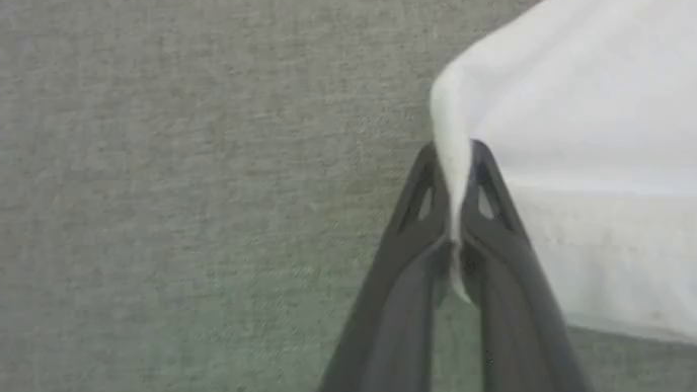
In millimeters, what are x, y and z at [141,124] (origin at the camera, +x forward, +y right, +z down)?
(136, -52, -19)

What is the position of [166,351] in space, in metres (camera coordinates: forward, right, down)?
(0.131, -0.042, 0.036)

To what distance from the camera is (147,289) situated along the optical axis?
0.436 feet

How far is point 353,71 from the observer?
125 mm

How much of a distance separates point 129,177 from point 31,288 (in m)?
0.035

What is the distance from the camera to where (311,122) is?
0.415ft

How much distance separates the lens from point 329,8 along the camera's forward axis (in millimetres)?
127

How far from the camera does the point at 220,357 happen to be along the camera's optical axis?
129 millimetres

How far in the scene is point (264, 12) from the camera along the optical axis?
13.1 cm

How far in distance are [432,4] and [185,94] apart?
0.067 metres

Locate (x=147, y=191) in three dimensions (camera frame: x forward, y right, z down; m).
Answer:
(0.135, -0.049, -0.002)

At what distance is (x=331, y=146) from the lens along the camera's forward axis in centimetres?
12.5

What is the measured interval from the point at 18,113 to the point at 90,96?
0.81 inches

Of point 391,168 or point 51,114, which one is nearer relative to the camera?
point 391,168

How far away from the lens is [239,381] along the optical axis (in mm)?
127

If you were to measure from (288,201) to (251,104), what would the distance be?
2.6 centimetres

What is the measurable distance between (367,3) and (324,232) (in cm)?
5.9

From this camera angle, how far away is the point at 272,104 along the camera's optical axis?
129mm

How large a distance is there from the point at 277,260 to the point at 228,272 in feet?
0.039
